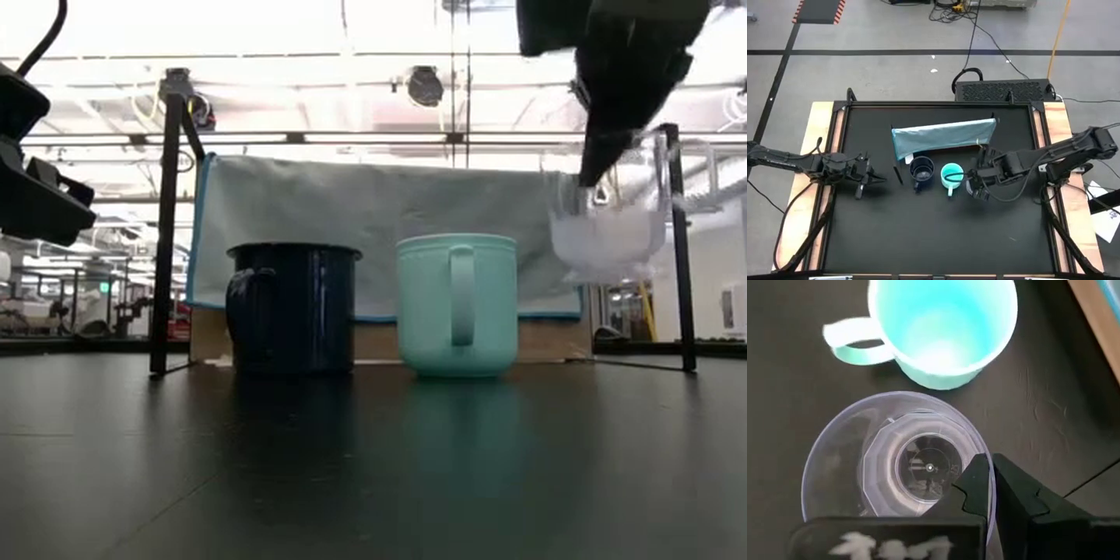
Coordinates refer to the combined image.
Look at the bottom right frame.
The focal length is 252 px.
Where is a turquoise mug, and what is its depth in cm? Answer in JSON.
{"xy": [939, 327], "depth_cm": 23.2}
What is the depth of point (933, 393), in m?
0.23
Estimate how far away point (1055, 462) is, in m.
0.25
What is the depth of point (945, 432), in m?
0.14
